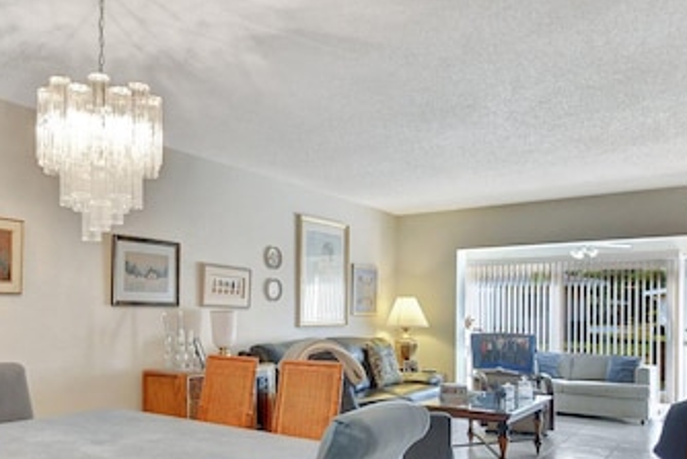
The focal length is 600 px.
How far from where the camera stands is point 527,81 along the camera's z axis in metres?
3.56

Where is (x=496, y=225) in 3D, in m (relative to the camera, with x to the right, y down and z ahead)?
(1.74, -0.01, 7.33)

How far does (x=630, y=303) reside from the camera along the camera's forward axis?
8.33m

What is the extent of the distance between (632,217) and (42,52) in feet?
18.9

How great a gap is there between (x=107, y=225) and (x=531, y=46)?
2.15 m

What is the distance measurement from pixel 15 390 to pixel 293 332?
136 inches

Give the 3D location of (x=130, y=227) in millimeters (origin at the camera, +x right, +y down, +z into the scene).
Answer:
(-1549, -11, 4247)

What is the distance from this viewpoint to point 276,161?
518 cm

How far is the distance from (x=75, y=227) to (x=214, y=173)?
1.48 meters

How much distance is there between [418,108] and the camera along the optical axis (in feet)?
12.9

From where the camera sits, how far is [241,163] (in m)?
5.22

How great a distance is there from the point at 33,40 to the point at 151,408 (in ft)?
8.22

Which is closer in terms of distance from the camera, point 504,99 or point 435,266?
point 504,99

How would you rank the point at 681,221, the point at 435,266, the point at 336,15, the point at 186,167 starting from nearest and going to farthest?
1. the point at 336,15
2. the point at 186,167
3. the point at 681,221
4. the point at 435,266

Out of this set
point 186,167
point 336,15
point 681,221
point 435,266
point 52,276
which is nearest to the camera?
point 336,15

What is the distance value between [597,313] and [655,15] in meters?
6.30

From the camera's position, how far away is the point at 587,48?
317cm

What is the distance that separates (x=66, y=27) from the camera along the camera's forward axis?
8.91 feet

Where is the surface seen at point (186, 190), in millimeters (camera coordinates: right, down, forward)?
(-1268, -301, 4768)

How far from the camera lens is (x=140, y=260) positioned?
4.27 meters

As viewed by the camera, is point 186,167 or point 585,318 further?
point 585,318

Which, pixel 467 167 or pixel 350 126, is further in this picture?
pixel 467 167

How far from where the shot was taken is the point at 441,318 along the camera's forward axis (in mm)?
7564
